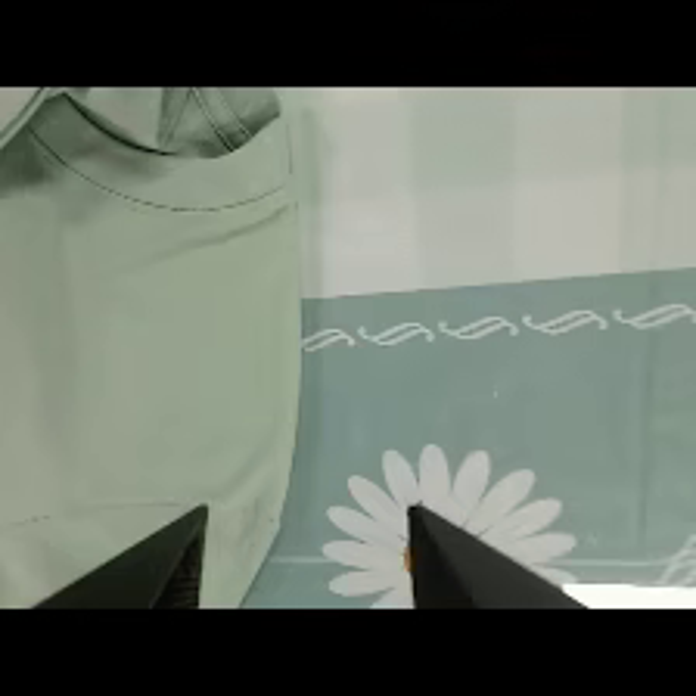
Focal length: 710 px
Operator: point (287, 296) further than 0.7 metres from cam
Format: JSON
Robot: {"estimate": false}
